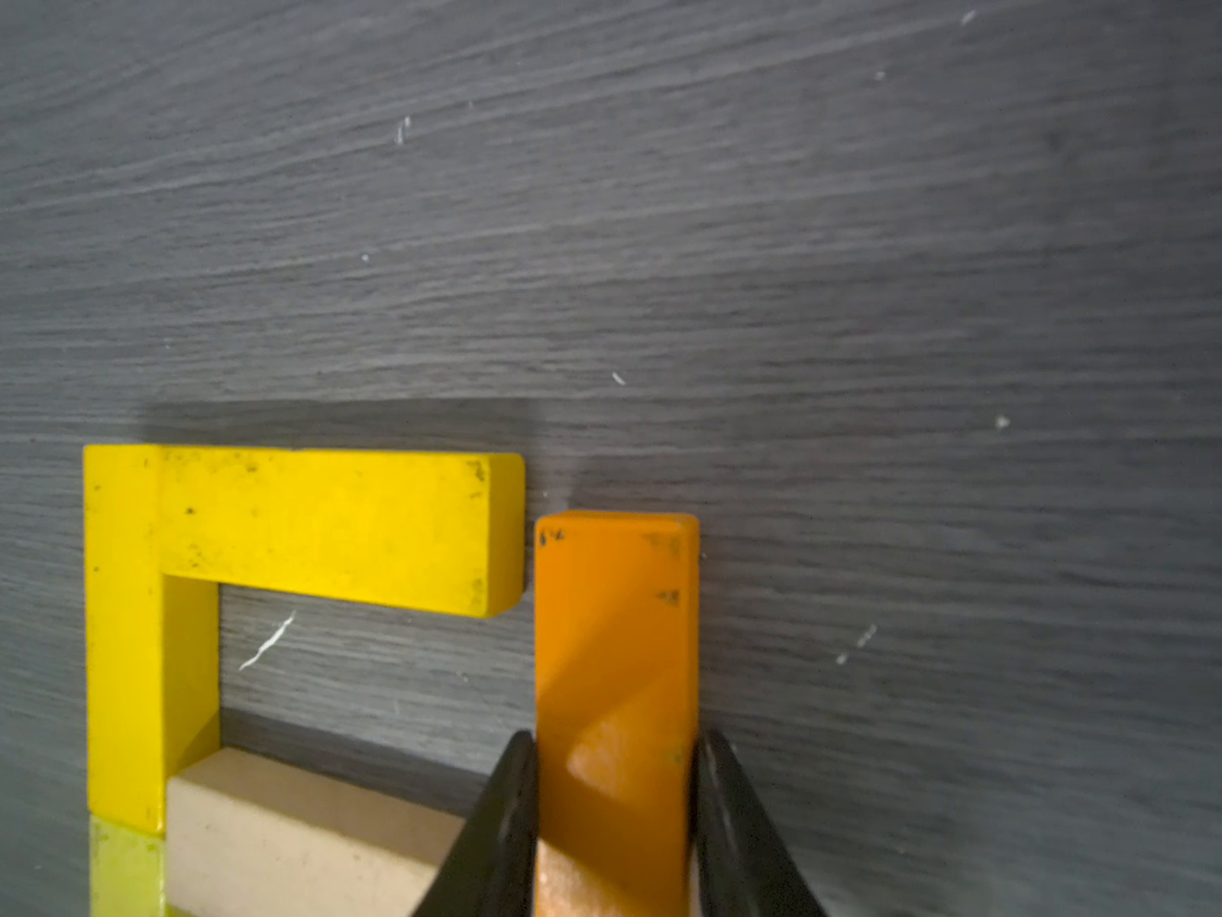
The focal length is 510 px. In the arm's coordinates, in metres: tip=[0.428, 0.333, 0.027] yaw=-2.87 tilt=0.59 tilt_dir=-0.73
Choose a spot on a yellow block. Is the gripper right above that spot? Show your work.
Yellow block: at (328, 527)
Going straight down, the gripper lands at: (628, 755)
Error right in the picture ~ -0.062 m
Error up in the picture ~ 0.037 m
Picture right, in the arm's axes = (cos(yaw), sin(yaw)) = (cos(-2.87), sin(-2.87)) = (-0.963, -0.268)
Picture up, in the arm's axes = (-sin(yaw), cos(yaw)) = (0.268, -0.963)
Move = error right * picture right + error up * picture up = -0.062 * (-0.963, -0.268) + 0.037 * (0.268, -0.963) = (0.070, -0.019) m
Goal = tip + move = (0.428, 0.333) + (0.070, -0.019) = (0.498, 0.314) m
Distance to move = sqrt(0.070**2 + (-0.019)**2) = 0.073 m
Lined up (within 0.02 m)? 0.073 >= 0.02, so no
